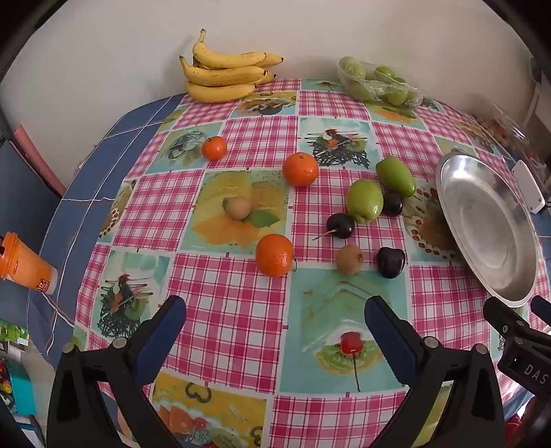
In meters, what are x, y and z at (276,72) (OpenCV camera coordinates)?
(0.003, -0.392, 0.393)

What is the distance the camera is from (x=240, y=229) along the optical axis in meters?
0.221

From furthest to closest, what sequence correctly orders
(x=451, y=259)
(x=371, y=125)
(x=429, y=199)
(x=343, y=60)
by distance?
(x=343, y=60), (x=371, y=125), (x=429, y=199), (x=451, y=259)

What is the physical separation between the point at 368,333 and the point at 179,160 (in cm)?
33.7

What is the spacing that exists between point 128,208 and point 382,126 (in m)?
0.423

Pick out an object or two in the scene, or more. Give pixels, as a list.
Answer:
- orange cup [25, 263]
- empty steel plate [488, 224]

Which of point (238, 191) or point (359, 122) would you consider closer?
point (238, 191)

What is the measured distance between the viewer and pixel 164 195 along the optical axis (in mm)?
260

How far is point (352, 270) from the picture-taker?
17.1 cm

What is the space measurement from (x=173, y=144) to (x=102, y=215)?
0.571ft

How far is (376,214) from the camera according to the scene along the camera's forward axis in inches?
7.33

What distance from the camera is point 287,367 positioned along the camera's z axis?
153 millimetres

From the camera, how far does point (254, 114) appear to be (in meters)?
0.324

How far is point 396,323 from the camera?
0.233ft

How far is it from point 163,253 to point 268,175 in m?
0.156

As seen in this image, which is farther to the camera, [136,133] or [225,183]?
[136,133]

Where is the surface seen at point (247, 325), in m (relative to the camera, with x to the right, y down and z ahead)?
(-0.024, 0.078, 0.174)

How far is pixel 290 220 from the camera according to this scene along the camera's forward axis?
220 millimetres
